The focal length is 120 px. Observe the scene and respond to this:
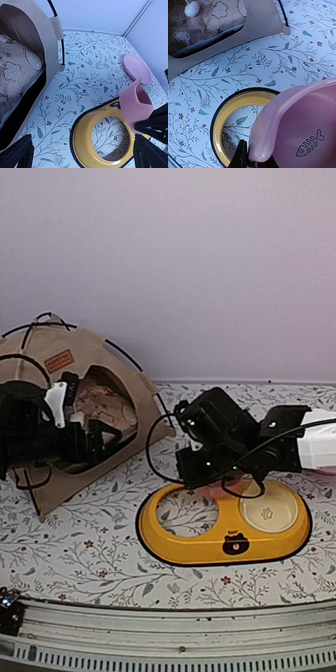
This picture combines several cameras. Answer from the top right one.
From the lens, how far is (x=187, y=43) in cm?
27.6

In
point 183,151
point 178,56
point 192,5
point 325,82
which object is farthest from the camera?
point 178,56

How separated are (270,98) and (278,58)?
0.367ft

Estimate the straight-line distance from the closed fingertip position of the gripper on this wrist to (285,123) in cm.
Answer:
4.5

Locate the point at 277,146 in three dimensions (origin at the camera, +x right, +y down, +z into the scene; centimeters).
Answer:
(2.8, 6.7, 11.5)

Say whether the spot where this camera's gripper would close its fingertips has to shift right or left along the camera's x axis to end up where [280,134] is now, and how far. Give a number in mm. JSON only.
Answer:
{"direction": "right", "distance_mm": 29}

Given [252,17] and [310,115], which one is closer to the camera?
[310,115]

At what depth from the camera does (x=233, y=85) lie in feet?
0.918

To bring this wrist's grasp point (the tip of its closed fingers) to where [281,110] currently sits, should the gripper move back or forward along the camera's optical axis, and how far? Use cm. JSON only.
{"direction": "back", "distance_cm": 2.0}

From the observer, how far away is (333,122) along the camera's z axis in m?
0.130

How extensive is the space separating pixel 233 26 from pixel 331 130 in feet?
0.967

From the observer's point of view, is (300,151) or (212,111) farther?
(212,111)

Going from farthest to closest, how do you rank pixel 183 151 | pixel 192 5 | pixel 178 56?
pixel 178 56 > pixel 183 151 > pixel 192 5

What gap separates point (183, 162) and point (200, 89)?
216 mm

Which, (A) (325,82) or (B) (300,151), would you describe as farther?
(B) (300,151)

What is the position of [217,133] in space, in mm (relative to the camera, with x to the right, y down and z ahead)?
(-67, 96, 211)

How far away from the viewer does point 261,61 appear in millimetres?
286

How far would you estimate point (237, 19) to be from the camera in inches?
10.07

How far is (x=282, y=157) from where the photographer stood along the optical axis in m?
0.115

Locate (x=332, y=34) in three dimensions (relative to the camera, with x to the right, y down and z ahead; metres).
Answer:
(0.238, -0.146, 0.275)

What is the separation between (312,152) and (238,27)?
299 mm

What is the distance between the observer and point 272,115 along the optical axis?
0.073 m

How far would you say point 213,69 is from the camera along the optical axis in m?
0.304

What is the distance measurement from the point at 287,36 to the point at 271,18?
0.073 metres

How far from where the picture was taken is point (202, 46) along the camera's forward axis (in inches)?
11.88

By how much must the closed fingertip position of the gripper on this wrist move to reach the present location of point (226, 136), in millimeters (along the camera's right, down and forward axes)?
(-59, 67, 154)

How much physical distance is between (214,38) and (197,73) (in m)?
0.106
